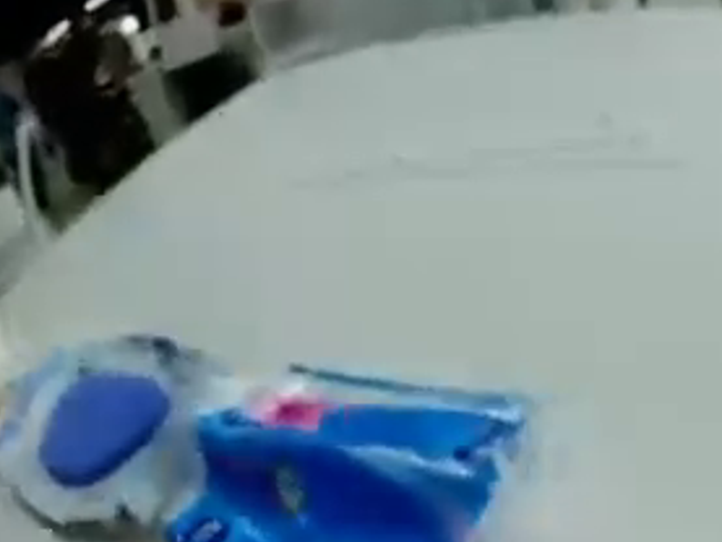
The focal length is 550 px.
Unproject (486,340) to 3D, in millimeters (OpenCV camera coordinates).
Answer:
(56, 31, 241)

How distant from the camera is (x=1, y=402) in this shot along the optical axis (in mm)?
337

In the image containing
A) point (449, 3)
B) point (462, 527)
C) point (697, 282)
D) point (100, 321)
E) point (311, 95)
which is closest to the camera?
point (462, 527)

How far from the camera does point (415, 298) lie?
0.939 feet

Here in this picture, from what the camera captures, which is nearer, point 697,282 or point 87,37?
point 697,282

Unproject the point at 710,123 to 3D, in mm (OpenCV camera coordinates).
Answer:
(259, -123, 352)

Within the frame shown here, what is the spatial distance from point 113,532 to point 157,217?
0.409 metres

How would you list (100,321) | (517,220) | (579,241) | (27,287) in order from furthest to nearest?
(27,287) → (100,321) → (517,220) → (579,241)

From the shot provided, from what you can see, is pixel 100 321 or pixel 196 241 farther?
pixel 196 241

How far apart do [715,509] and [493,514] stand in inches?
2.96

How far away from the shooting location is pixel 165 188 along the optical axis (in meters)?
0.662

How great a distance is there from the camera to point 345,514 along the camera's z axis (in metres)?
0.177

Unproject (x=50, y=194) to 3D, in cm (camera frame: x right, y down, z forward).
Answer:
(-248.7, -67.9, 389.2)

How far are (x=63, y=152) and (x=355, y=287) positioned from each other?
435.1 centimetres

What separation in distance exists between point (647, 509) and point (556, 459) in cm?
3.9

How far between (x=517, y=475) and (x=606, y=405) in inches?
1.75

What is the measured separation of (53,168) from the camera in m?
3.856

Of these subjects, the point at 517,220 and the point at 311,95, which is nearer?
the point at 517,220

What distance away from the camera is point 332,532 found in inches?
6.92

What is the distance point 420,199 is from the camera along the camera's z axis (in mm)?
379

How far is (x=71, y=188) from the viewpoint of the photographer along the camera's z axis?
3.946 meters

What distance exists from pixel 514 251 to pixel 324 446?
0.523ft

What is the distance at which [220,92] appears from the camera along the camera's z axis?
3.496m
